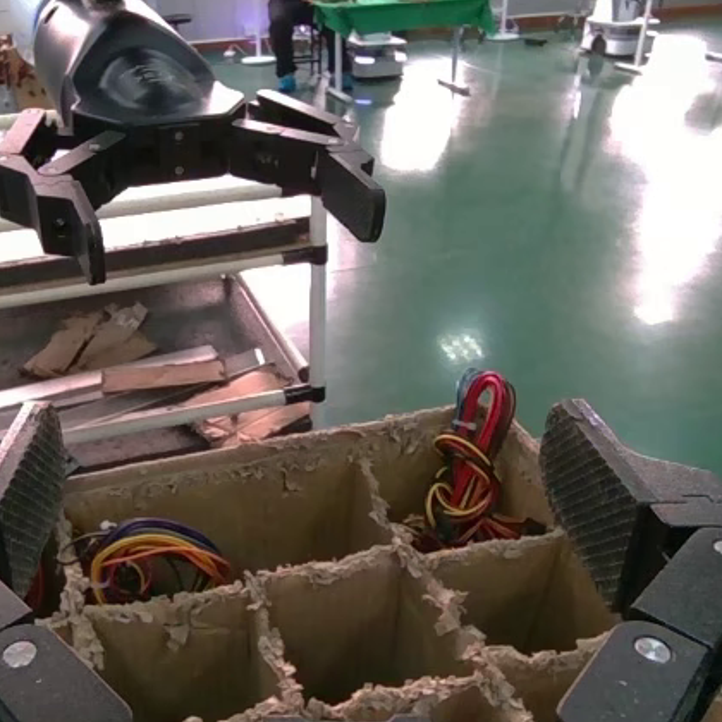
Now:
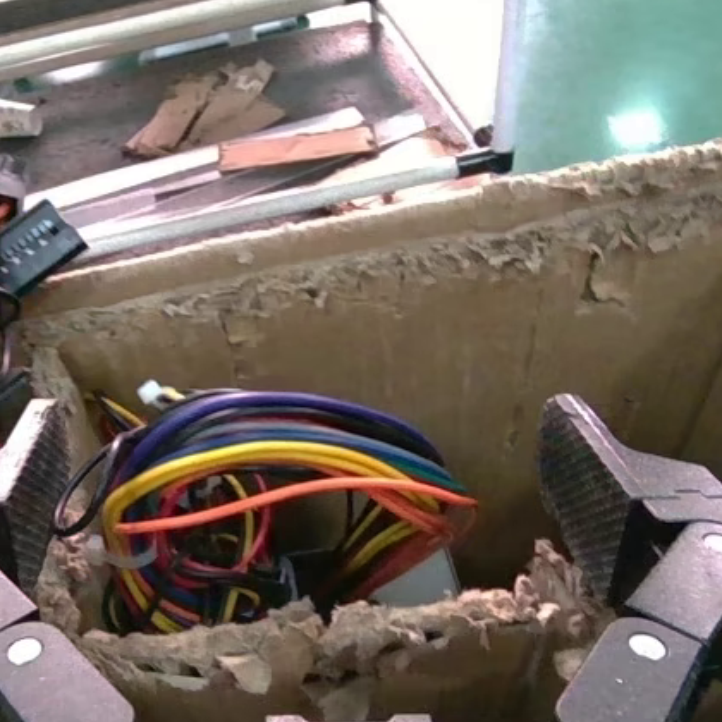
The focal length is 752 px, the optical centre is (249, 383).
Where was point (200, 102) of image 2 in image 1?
[87, 334]
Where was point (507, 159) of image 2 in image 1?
[321, 391]
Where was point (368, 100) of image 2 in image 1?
[221, 339]
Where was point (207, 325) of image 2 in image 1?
[126, 500]
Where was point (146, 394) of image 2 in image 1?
[103, 526]
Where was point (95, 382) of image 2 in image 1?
[76, 524]
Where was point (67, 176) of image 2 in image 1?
out of view
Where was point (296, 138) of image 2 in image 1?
[164, 368]
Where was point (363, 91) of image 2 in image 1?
[218, 332]
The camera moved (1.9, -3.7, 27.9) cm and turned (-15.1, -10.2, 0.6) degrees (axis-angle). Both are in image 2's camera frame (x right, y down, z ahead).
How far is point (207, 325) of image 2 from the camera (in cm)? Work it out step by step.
Match in image 1: (126, 500)
Lens distortion: small
With the camera's turn undone = (126, 500) rotated by (15.1, 10.2, -0.6) degrees = (262, 300)
Parallax in x = 262 − 207 = 55 px
Pixels from centre = 262 − 249 = 13 px
Depth = (focal length × move right − pixels from centre × move ahead) / parallax = (752 × 1.9 − 13 × 27.9) / 55 = (1428.8 − 362.7) / 55 = 1066.1 / 55 = 19.4 cm
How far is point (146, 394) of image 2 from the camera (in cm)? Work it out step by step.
Match in image 1: (103, 526)
Lens distortion: small
With the camera's turn undone = (103, 526) rotated by (15.1, 10.2, -0.6) degrees = (241, 326)
Parallax in x = 241 − 146 = 95 px
Pixels from centre = 241 − 249 = -8 px
Depth = (focal length × move right − pixels from centre × move ahead) / parallax = (752 × 1.9 − (-8) × 27.9) / 95 = (1428.8 − (-223.2)) / 95 = 1652 / 95 = 17.4 cm
